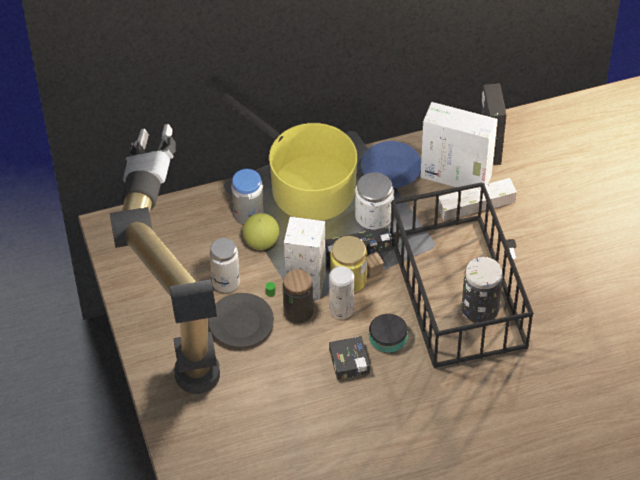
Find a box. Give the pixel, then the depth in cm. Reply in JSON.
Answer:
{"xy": [306, 250], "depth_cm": 411.4}

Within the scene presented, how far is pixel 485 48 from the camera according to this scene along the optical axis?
486.7cm

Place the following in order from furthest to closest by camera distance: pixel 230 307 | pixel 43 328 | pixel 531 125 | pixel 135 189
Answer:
pixel 43 328 > pixel 531 125 > pixel 230 307 > pixel 135 189

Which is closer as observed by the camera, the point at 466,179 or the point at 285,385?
the point at 285,385

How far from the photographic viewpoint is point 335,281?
4118 mm

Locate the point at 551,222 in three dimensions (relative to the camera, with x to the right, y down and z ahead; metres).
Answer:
(0.531, -0.040, 4.377)

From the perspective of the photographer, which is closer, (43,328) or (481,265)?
(481,265)

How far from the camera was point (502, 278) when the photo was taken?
412.9cm

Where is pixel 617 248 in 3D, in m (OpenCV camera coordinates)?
(0.675, 0.019, 4.331)

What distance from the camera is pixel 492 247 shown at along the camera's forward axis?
4319mm

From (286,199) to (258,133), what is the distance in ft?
1.766

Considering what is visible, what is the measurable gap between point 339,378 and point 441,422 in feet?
0.795

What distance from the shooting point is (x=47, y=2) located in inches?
168.19

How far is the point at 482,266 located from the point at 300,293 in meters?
0.397

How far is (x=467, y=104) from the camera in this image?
5.024 m

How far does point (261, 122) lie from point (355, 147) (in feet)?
0.828

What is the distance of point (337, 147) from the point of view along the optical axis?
444.5cm

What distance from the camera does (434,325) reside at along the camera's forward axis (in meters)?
4.045
